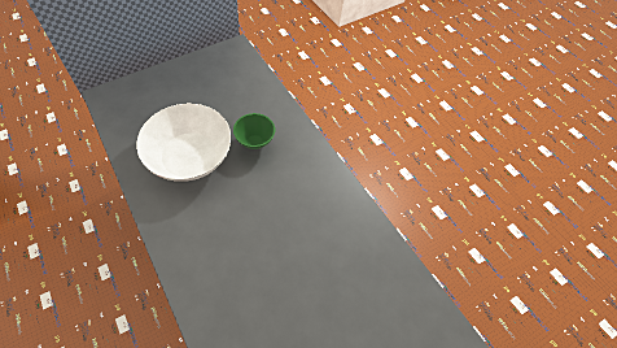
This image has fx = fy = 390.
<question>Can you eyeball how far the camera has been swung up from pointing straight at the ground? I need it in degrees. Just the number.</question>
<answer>32</answer>
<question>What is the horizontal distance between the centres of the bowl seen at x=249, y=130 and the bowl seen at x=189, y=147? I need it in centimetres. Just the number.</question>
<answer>19.7</answer>
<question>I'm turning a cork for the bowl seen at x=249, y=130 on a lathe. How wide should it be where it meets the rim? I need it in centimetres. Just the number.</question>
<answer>11.1</answer>
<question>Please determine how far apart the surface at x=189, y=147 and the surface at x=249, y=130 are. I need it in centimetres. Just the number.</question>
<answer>18.3</answer>
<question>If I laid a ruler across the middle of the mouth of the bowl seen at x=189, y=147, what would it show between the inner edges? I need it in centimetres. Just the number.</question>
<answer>25.4</answer>
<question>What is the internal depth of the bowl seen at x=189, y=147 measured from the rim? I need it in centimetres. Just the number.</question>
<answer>7.6</answer>
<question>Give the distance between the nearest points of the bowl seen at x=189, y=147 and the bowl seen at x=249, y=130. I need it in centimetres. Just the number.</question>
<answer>1.1</answer>
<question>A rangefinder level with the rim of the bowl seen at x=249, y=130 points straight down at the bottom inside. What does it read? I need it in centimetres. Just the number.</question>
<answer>5.8</answer>
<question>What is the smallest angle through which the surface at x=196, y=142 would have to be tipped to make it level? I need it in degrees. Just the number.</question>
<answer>0</answer>
